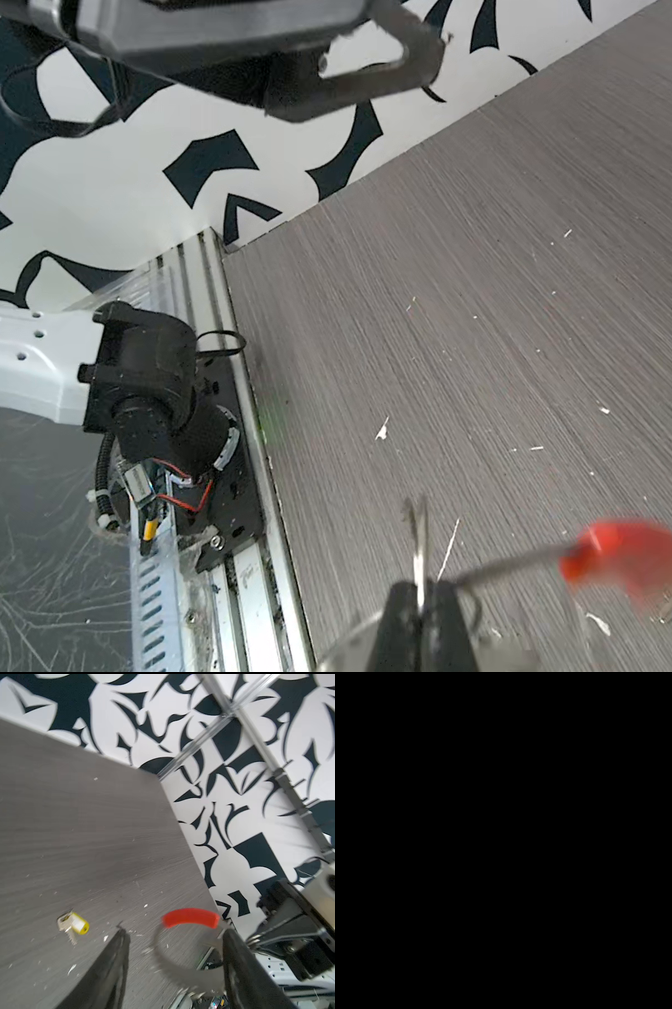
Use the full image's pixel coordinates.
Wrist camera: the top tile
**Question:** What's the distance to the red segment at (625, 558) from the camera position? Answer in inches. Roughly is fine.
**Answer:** 14 in.

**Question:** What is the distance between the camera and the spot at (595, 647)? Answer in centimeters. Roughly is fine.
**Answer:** 33 cm.

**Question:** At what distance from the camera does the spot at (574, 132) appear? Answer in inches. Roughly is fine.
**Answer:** 22 in.

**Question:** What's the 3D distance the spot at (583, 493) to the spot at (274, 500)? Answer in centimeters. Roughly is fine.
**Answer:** 25 cm.

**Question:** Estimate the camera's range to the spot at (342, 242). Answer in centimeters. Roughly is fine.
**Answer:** 63 cm.

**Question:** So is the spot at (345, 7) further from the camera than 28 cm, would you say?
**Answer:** Nope.

